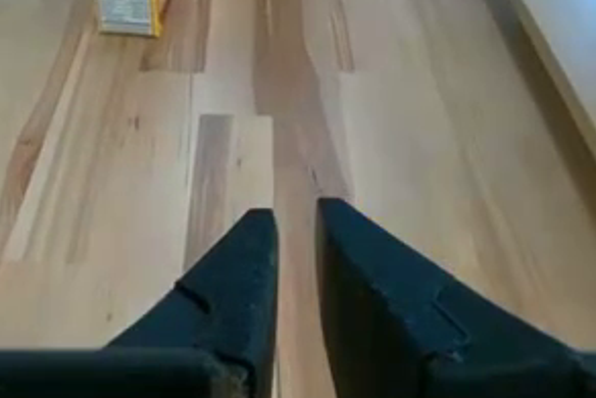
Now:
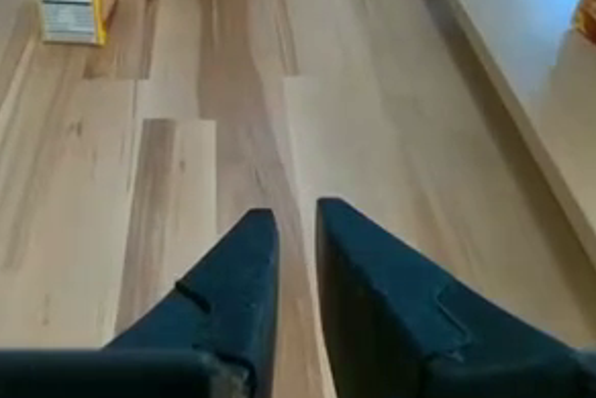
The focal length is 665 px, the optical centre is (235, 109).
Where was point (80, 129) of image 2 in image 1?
[137, 123]
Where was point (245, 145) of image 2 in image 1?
[302, 144]
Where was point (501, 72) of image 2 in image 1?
[566, 76]
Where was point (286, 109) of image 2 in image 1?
[342, 106]
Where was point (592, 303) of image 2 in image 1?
out of view
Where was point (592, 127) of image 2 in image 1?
out of view
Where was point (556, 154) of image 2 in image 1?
out of view
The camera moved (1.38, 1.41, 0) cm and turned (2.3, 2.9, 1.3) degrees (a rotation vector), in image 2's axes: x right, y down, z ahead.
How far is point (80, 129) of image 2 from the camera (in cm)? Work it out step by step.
In image 1: (137, 123)
Lens distortion: small
Corrected for the turn = (137, 123) rotated by (-2.3, -2.9, -1.3) degrees = (103, 153)
Parallax in y = 153 - 129 = 24 px
Pixels from centre = 153 - 109 = 44 px
Depth = (focal length * move down - pixels from centre * move ahead) / parallax = (665 * 1.41 - 44 * 0) / 24 = (937.65 - 0) / 24 = 937.65 / 24 = 39.1 cm
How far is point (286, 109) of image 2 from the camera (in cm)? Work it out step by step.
In image 1: (342, 106)
Lens distortion: small
Corrected for the turn = (342, 106) rotated by (-2.3, -2.9, -1.3) degrees = (308, 131)
Parallax in x = 308 - 286 = 22 px
Pixels from centre = 308 - 235 = 73 px
Depth = (focal length * move right - pixels from centre * move ahead) / parallax = (665 * 1.38 - 73 * 0) / 22 = (917.7 - 0) / 22 = 917.7 / 22 = 41.7 cm
